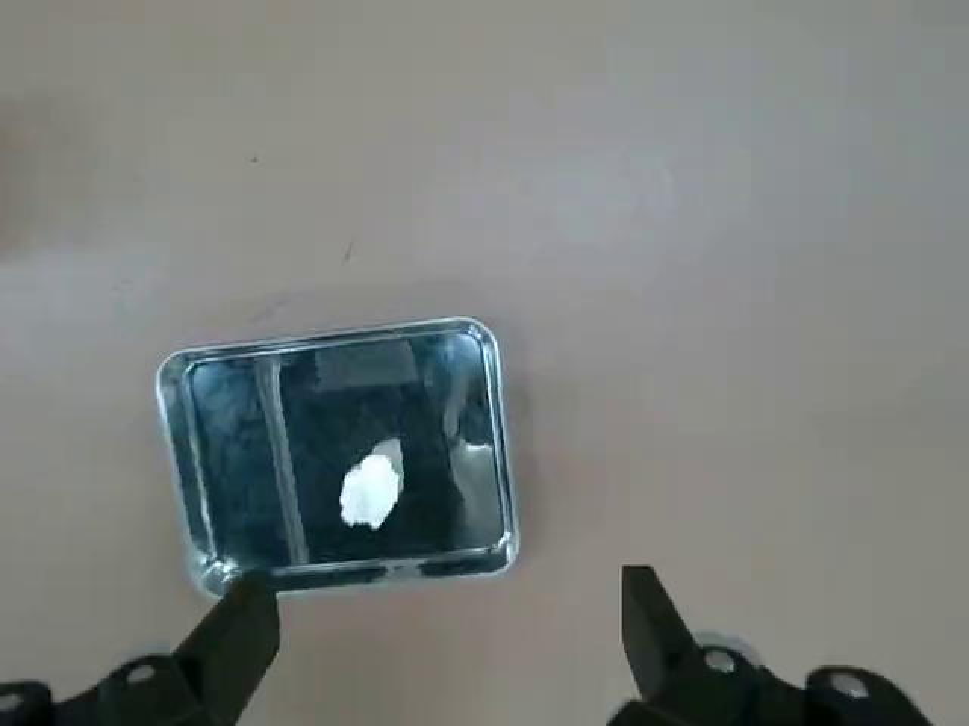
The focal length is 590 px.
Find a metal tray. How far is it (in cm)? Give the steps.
Location: (270, 422)
Opposite edges: (175, 477), (505, 442)
Apparent size = sqrt((505 - 175)^2 + (477 - 442)^2) = 332 px
Real size ≈ 26.8 cm
Depth = focal length * real size / apparent size = 590 * 26.8 / 332 = 47.6 cm
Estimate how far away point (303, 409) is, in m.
0.46
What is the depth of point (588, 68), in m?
0.43
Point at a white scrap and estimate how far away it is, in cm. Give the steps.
Location: (374, 483)
Opposite edges: (371, 452), (371, 528)
Apparent size = 528 - 452 = 76 px
Real size ≈ 6.2 cm
Depth = focal length * real size / apparent size = 590 * 6.2 / 76 = 48.1 cm
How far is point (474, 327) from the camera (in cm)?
44.8
